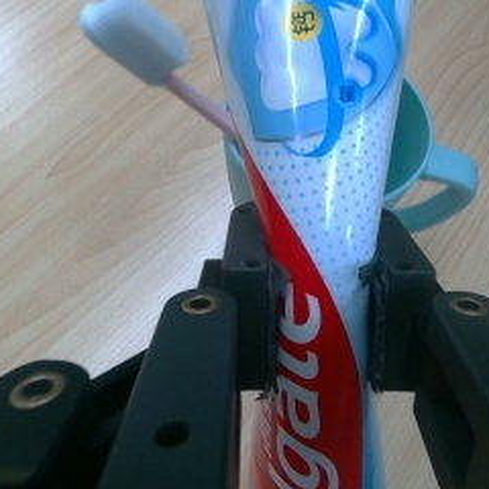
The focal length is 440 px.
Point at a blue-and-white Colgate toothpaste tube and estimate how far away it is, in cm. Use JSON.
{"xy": [308, 53], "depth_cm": 7.7}
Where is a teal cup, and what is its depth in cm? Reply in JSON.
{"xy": [422, 161], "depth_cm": 17.9}
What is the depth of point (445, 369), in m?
0.070
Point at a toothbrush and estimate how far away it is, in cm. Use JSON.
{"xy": [129, 31], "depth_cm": 11.6}
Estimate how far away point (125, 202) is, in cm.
26.8
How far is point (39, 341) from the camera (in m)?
0.234
